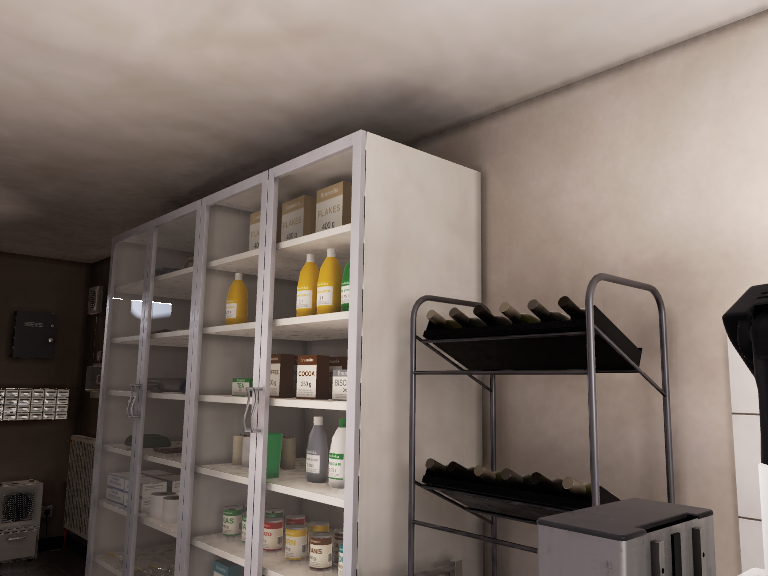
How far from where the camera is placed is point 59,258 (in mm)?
5303

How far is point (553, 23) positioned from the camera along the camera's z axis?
1.763 metres

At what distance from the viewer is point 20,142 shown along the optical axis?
8.910 ft

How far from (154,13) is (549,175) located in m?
1.286

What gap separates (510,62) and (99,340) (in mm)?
4286

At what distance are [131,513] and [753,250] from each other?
2.688 m

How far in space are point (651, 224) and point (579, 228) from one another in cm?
23.2

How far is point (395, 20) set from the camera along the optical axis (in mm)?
1761

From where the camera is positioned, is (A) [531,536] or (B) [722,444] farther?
(A) [531,536]

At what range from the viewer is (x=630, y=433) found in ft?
5.991

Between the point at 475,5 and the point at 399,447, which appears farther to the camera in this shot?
the point at 399,447

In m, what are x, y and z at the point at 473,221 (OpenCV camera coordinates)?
(0.319, -0.237, 2.293)

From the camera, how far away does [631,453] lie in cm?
181.7

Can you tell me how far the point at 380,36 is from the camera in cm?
184.3

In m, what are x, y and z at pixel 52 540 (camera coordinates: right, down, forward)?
(-2.620, 1.996, 5.086)

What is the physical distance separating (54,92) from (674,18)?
199.3cm

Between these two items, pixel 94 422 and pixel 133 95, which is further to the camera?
pixel 94 422

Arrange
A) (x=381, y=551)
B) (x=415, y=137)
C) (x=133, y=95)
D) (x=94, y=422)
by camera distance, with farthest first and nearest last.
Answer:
1. (x=94, y=422)
2. (x=415, y=137)
3. (x=133, y=95)
4. (x=381, y=551)

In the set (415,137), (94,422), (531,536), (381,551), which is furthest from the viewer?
(94,422)

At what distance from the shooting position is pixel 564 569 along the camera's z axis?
640 mm

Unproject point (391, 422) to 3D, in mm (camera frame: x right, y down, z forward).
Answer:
(23, 404, 1935)

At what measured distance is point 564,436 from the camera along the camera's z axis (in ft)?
6.494

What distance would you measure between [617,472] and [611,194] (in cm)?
82.0
